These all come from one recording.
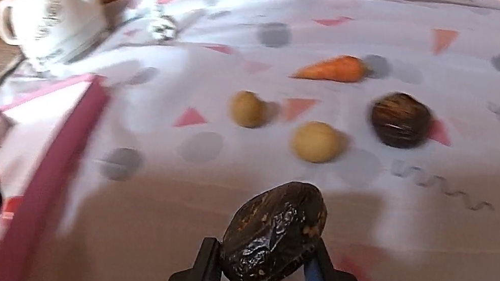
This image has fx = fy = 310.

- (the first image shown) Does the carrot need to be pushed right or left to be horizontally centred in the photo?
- Left.
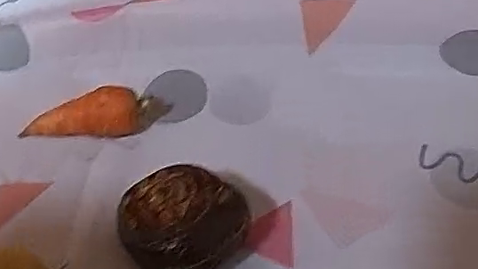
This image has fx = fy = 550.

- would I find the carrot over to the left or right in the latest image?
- Left.
